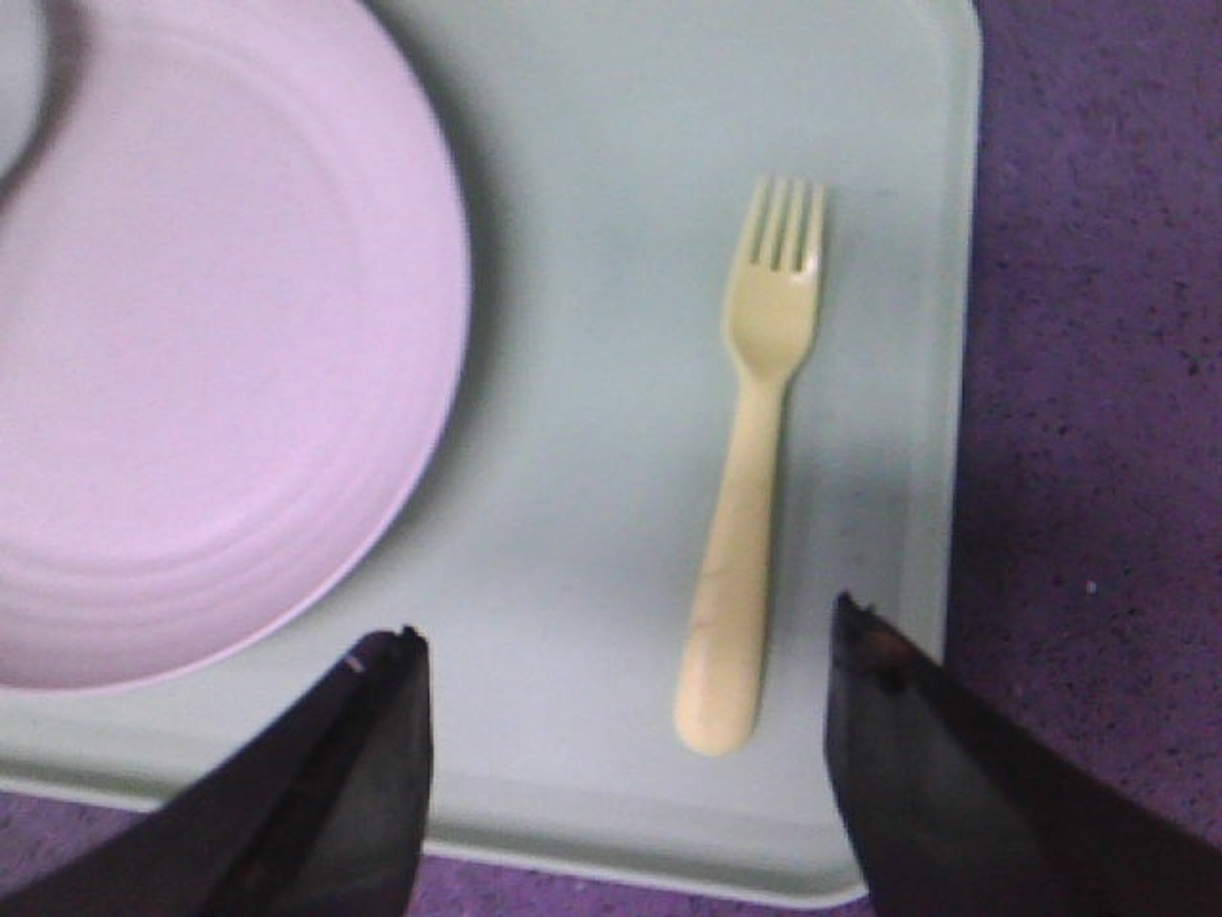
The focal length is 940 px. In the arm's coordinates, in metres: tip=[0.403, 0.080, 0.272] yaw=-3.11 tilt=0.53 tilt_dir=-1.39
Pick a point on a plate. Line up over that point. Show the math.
Plate: at (193, 344)
Where the gripper would land: (673, 635)
Error right in the picture ≈ -0.142 m
Error up in the picture ≈ 0.090 m
Picture right, in the arm's axes = (cos(yaw), sin(yaw)) = (cos(-3.11), sin(-3.11)) = (-1.000, -0.032)
Picture up, in the arm's axes = (-sin(yaw), cos(yaw)) = (0.032, -1.000)
Move = error right × picture right + error up × picture up = -0.142 × (-1.000, -0.032) + 0.090 × (0.032, -1.000) = (0.145, -0.085) m
Target = tip + move = (0.403, 0.080) + (0.145, -0.085) = (0.548, -0.005) m
Length of the move = √(0.145² + (-0.085)²) = 0.168 m
Lined up before moving (within 0.02 m)? 0.168 ≥ 0.02, so no
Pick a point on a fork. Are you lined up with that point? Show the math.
Fork: at (755, 497)
Where the gripper would land: (673, 635)
Error right in the picture ≈ 0.024 m
Error up in the picture ≈ 0.039 m
Picture right, in the arm's axes = (cos(yaw), sin(yaw)) = (cos(-3.11), sin(-3.11)) = (-1.000, -0.032)
Picture up, in the arm's axes = (-sin(yaw), cos(yaw)) = (0.032, -1.000)
Move = error right × picture right + error up × picture up = 0.024 × (-1.000, -0.032) + 0.039 × (0.032, -1.000) = (-0.023, -0.040) m
Target = tip + move = (0.403, 0.080) + (-0.023, -0.040) = (0.380, 0.040) m
Length of the move = √((-0.023)² + (-0.040)²) = 0.046 m
Lined up (within 0.02 m)? 0.046 ≥ 0.02, so no
